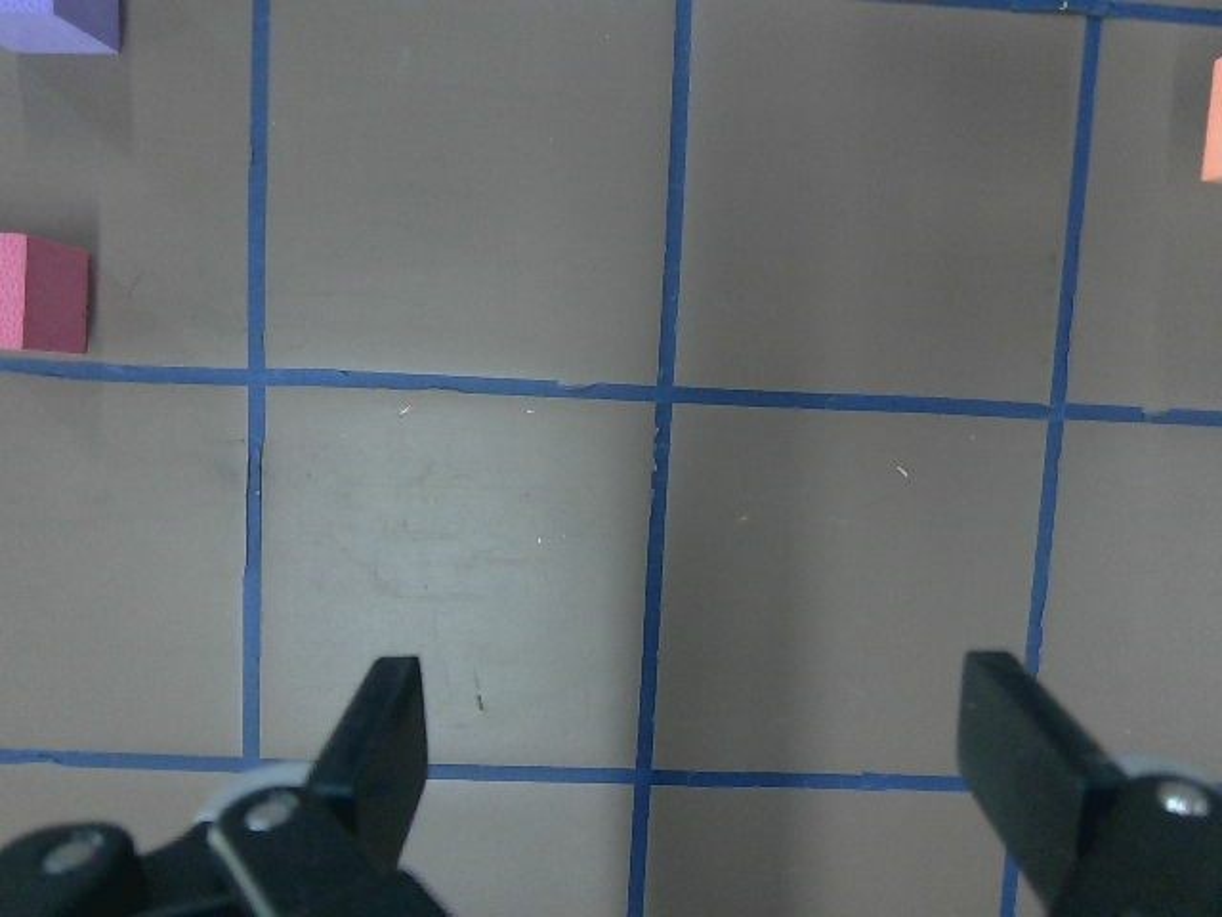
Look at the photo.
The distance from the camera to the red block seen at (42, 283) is 19.3 inches.
